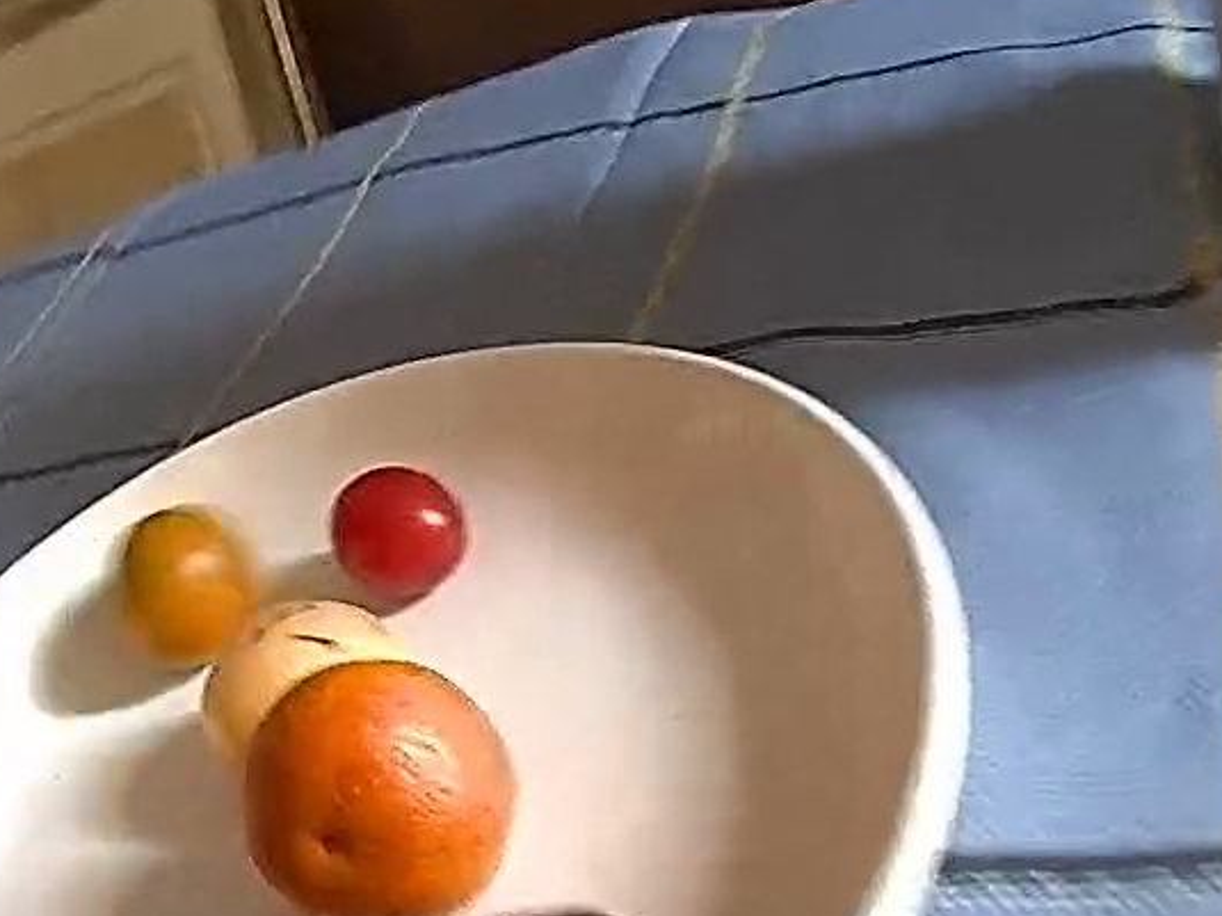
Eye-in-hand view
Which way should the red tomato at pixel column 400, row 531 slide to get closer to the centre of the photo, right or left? right
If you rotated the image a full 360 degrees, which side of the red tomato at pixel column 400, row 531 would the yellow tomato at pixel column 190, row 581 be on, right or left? left
